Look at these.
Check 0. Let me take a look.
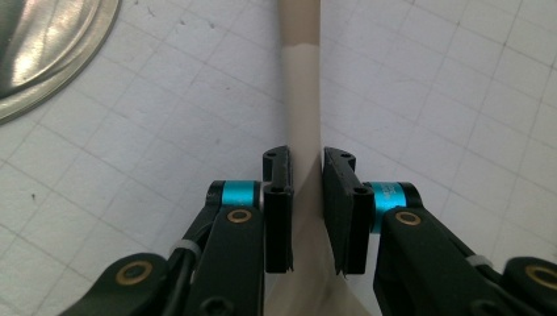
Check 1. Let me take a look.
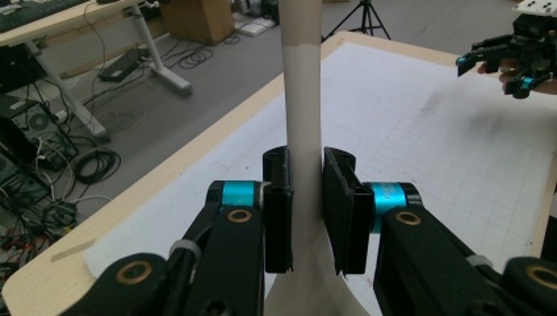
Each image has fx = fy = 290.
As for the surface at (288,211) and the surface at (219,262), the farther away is the surface at (288,211).
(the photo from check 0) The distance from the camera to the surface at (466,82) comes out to 132 millimeters.
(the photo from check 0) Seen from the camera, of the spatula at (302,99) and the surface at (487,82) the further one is the surface at (487,82).
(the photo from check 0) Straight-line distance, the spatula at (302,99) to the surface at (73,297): 112 millimeters.
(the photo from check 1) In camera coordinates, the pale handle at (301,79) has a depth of 95 millimeters.
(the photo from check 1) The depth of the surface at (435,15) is 2406 millimeters.
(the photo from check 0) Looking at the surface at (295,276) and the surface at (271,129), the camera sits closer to the surface at (295,276).
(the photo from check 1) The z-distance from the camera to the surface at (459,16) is 2351 millimeters.
